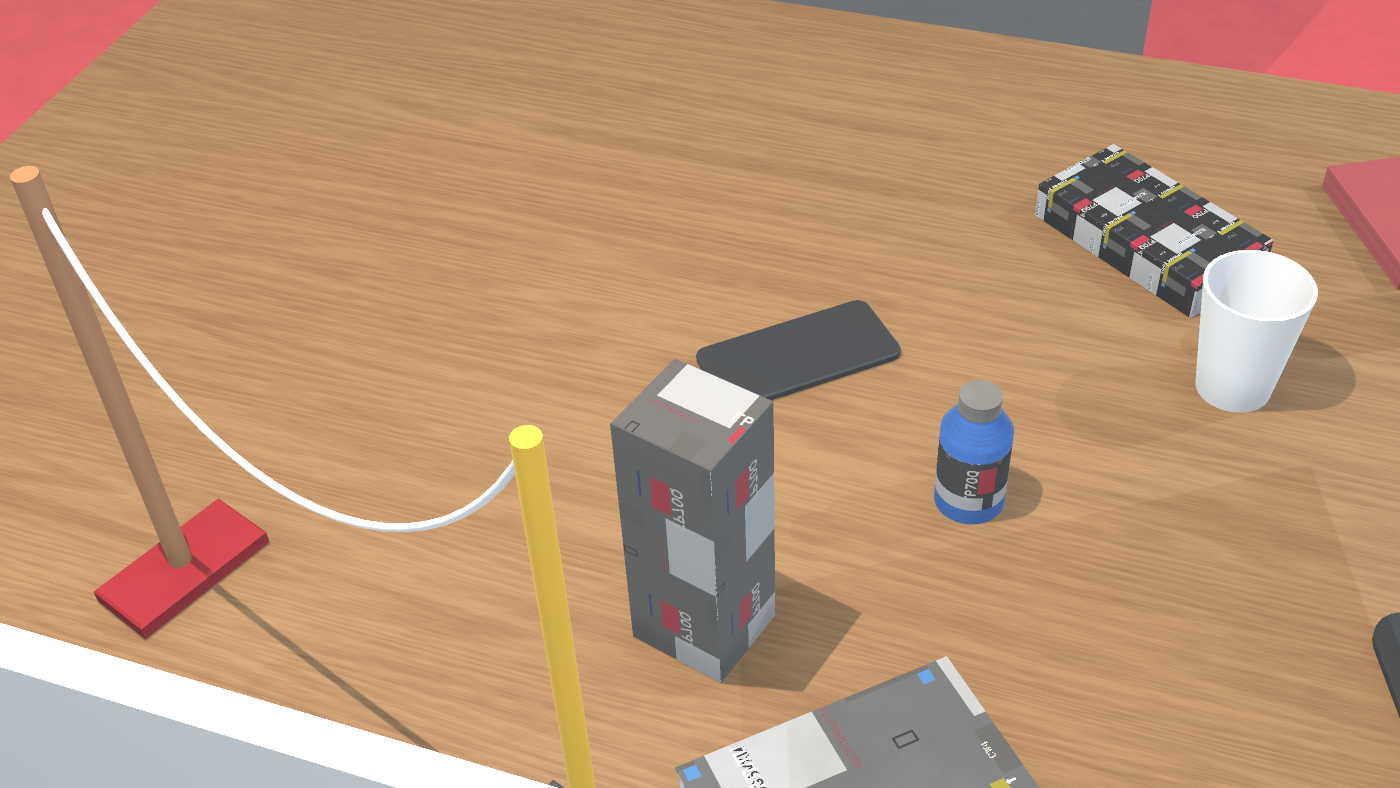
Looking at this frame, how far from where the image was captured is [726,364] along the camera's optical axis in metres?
1.30

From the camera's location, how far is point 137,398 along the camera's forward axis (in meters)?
1.31

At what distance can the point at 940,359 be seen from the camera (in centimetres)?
130.3

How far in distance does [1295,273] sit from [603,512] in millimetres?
550

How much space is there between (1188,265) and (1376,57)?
5.756 ft

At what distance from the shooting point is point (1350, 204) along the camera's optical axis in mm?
1400

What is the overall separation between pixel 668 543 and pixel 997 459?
0.862 ft

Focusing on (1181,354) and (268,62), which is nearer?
(1181,354)

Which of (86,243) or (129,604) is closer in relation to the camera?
(129,604)

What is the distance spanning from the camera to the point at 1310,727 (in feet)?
3.41

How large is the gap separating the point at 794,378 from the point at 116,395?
0.51 meters

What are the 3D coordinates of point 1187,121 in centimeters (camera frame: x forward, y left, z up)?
(152.7, -46.2, 25.8)

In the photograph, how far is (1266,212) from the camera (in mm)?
1424

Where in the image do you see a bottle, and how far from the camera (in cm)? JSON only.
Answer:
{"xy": [974, 455], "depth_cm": 112.6}

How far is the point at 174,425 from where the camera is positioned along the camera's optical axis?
1.28m

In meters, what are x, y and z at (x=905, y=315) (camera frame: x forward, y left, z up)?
(1.343, -0.171, 0.065)

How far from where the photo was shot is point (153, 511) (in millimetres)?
1112

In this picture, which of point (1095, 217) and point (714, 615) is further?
point (1095, 217)
